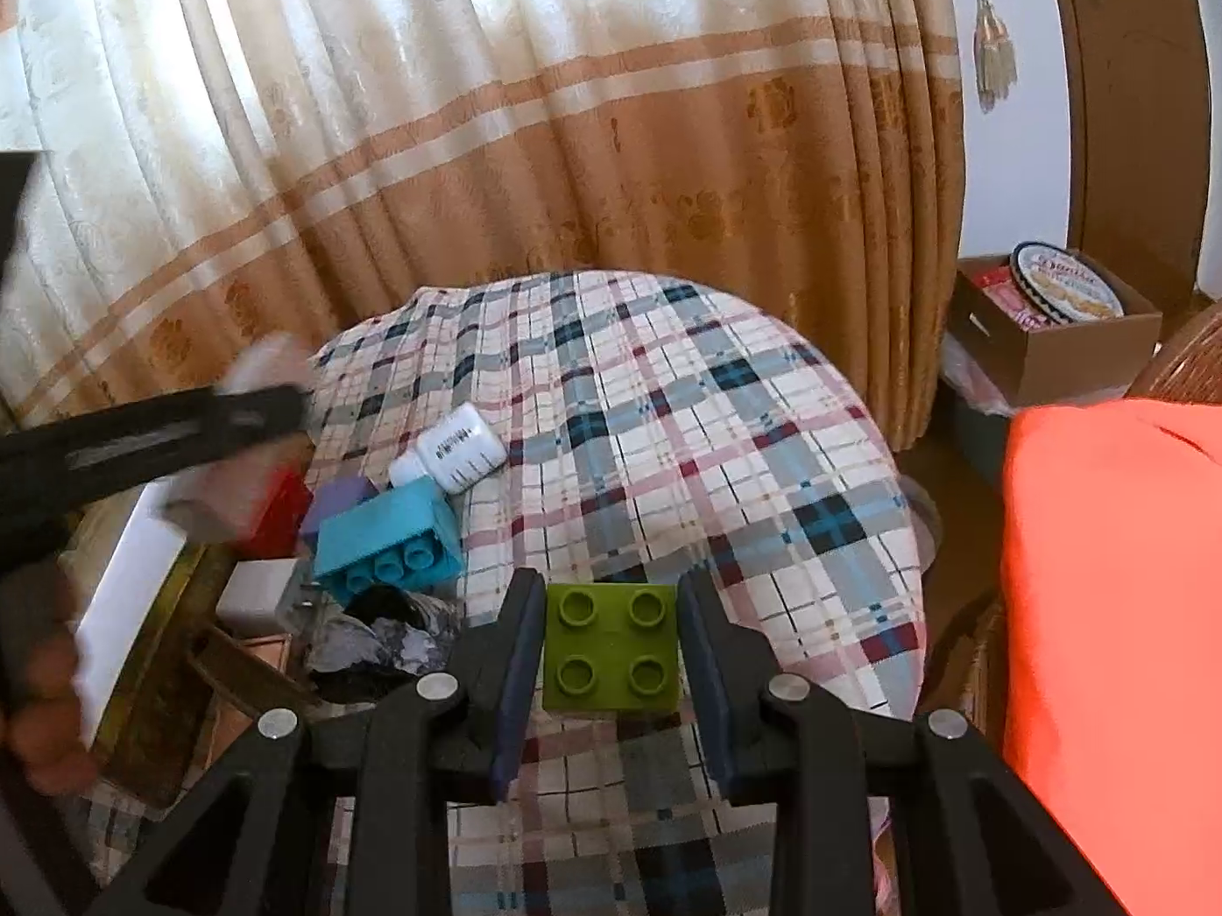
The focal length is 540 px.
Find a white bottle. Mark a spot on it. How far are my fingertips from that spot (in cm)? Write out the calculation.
Where the fingertips would meet: at (611, 592), depth ≈ 12.9 cm
White bottle: at (457, 452), depth ≈ 25.2 cm
Forward = object depth - fingertip depth = 25.2 - 12.9 = 12.3 cm
Right of the fingertips ≈ -7.3 cm
Down from the fingertips ≈ -3.3 cm
Total distance = √(forward² + right² + down²) = √(12.3² + (-7.3)² + (-3.3)²) = 14.7 cm
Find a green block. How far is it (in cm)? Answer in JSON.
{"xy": [612, 637], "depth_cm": 12.0}
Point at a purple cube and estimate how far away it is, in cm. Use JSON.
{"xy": [335, 491], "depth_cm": 27.3}
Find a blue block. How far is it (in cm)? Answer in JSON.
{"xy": [399, 539], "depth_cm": 21.3}
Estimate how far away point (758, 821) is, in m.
0.115
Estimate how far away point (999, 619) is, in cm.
29.0
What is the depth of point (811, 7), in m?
0.451
